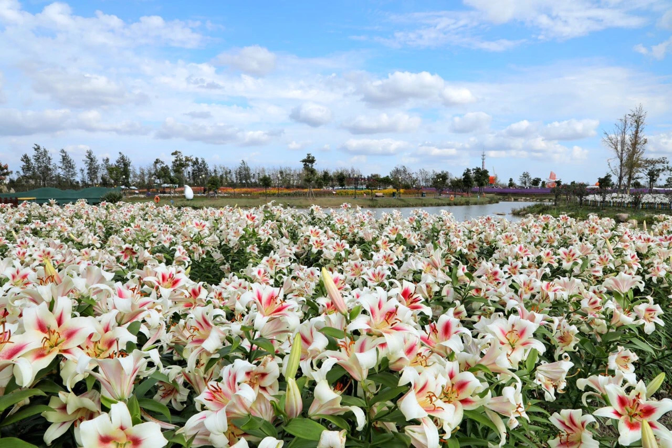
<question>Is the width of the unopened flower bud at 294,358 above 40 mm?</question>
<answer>No.</answer>
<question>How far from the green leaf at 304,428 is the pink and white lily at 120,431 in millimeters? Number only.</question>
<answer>368</answer>
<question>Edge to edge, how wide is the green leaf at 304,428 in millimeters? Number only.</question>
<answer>40</answer>
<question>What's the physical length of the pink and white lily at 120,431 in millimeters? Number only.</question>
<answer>165</answer>
